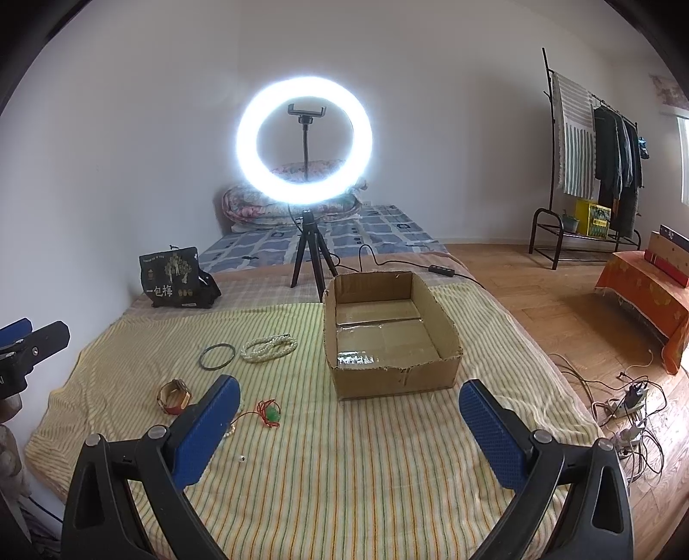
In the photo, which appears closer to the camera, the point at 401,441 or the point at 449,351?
the point at 401,441

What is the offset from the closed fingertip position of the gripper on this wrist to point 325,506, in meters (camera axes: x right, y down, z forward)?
(-0.022, 0.166, 0.073)

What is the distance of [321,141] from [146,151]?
1.181 meters

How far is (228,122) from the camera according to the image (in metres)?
1.239

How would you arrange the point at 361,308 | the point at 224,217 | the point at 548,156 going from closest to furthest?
the point at 361,308 → the point at 224,217 → the point at 548,156

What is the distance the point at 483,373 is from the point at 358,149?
1.490 ft

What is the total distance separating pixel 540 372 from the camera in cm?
31.7

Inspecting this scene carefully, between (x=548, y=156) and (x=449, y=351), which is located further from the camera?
(x=548, y=156)

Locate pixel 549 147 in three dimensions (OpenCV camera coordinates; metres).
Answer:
(1.676, -1.272, 1.428)

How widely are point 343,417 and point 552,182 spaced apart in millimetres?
1972

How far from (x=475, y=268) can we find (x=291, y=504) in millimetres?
1585

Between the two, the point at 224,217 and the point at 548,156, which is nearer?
the point at 224,217

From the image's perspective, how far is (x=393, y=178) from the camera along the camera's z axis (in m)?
1.661

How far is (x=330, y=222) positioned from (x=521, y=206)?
1.598 metres

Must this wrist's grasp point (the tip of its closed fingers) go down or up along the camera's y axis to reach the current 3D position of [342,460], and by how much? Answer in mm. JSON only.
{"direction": "down", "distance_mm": 136}

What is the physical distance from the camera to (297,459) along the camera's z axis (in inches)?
9.95

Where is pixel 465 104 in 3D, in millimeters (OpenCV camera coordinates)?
(839, -1389, 1348)

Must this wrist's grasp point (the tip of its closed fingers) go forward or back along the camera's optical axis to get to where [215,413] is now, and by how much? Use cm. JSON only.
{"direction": "back", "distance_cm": 4.9}

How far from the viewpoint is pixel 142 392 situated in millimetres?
327

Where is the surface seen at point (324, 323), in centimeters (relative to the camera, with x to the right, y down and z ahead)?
(-3.2, 3.2, 37.6)

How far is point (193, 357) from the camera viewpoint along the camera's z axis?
412 mm

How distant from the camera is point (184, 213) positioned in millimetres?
909

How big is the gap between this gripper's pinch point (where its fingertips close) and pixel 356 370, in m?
0.163

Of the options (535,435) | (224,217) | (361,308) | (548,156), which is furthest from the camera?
(548,156)

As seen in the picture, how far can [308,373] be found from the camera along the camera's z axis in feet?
1.228

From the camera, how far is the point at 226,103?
1.162 m

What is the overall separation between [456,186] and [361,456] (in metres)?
1.910
